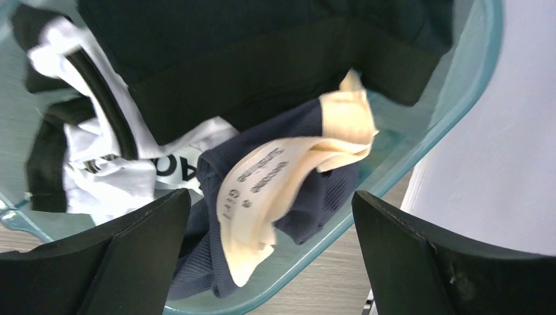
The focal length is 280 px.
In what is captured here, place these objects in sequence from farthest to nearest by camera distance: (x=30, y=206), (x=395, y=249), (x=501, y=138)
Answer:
(x=501, y=138) > (x=30, y=206) > (x=395, y=249)

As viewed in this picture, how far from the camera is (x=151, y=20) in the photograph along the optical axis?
0.148 m

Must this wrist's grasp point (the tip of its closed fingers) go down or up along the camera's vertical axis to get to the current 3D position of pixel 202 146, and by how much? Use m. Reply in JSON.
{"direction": "up", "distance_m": 0.028}

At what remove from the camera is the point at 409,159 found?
231 mm

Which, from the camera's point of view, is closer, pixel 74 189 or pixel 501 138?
pixel 74 189

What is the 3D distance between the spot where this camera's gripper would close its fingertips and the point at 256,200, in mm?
12

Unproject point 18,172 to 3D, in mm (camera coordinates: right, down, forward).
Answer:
(-156, 7, 171)

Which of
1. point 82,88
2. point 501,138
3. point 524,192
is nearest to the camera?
point 82,88

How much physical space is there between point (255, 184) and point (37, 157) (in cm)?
14.0

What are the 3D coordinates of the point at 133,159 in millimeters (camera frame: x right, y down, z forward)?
(-84, -1, 167)

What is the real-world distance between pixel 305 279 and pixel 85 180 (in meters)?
0.253

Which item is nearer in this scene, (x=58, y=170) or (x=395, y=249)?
(x=395, y=249)

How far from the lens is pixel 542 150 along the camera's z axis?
26.9 centimetres

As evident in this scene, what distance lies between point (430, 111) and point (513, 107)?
0.137 m

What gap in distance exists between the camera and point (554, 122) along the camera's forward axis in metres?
0.265

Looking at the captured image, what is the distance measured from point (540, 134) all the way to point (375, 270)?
277 millimetres

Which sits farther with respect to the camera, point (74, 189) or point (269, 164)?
point (74, 189)

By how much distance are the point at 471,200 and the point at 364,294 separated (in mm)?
174

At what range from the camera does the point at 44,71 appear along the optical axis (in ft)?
0.475

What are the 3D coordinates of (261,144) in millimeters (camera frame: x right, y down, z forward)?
(-9, -11, 190)

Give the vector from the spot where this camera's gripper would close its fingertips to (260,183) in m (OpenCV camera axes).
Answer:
(-0.005, -0.005, 0.011)

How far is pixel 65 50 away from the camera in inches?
5.72

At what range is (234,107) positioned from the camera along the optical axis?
19.0cm

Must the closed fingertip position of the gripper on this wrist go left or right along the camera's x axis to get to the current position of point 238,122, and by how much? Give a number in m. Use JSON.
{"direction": "left", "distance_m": 0.021}

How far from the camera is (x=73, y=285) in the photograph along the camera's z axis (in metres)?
0.064

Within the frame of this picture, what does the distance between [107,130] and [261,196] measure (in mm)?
89

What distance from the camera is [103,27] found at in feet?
0.455
